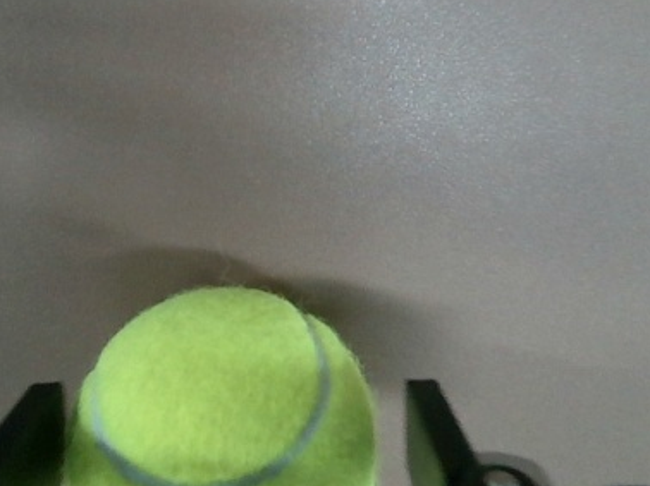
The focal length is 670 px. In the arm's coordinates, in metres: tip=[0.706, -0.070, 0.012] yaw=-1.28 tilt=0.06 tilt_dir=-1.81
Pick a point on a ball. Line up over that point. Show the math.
Ball: pixel (226, 467)
Spot straight below the gripper: (235, 400)
Offset right in the picture ≈ -0.001 m
Offset up in the picture ≈ 0.012 m, ignoring height (the point only appears below the landing spot because of the viewpoint)
Picture right, in the arm's axes = (cos(yaw), sin(yaw)) = (cos(-1.28), sin(-1.28)) = (0.287, -0.958)
Picture up, in the arm's axes = (-sin(yaw), cos(yaw)) = (0.958, 0.287)
Move = offset right × picture right + offset up × picture up = -0.001 × (0.287, -0.958) + 0.012 × (0.958, 0.287) = (0.011, 0.004) m
New position = tip + move = (0.706, -0.070) + (0.011, 0.004) = (0.717, -0.066) m
Distance to move = √(0.011² + 0.004²) = 0.012 m
Lined up already (within 0.02 m)? 0.012 < 0.02, so yes
